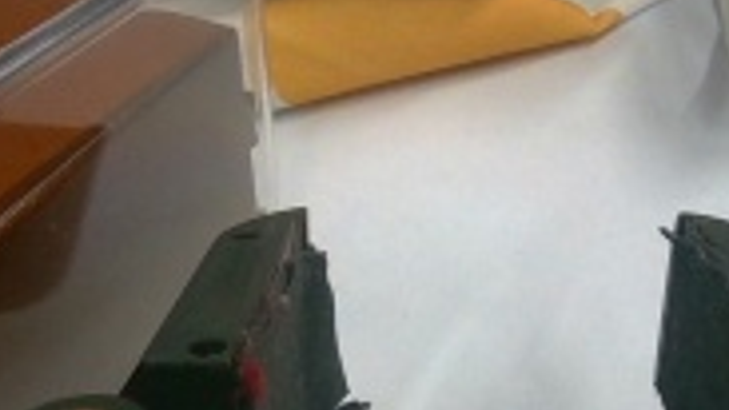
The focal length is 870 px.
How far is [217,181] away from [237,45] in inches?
0.71

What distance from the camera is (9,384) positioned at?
9.5 centimetres

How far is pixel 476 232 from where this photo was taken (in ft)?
0.573

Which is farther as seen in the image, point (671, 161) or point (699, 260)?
point (671, 161)

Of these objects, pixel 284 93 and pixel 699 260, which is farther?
pixel 284 93

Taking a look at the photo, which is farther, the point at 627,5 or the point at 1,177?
the point at 627,5

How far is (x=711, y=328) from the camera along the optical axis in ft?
0.283

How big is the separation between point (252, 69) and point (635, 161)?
0.344 feet

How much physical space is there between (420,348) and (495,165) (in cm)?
5.4

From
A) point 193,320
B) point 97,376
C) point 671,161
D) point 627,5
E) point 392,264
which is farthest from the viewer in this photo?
point 627,5

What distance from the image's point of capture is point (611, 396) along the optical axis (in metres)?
0.145

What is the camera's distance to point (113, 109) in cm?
10.2

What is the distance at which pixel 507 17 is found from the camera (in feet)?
0.668

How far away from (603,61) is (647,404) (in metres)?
0.105

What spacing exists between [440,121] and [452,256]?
0.143 ft

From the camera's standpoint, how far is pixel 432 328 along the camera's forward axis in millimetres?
157

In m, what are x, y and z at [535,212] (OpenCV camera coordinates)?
(0.036, 0.002, 0.179)

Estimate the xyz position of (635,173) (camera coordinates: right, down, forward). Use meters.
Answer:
(0.060, -0.007, 0.189)

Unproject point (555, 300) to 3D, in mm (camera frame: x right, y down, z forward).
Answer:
(36, 18, 162)

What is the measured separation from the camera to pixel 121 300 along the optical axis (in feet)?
0.339

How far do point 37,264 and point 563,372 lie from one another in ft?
0.301

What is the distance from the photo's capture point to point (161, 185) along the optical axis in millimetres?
110

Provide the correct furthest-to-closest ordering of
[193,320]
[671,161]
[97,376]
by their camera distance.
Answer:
1. [671,161]
2. [97,376]
3. [193,320]
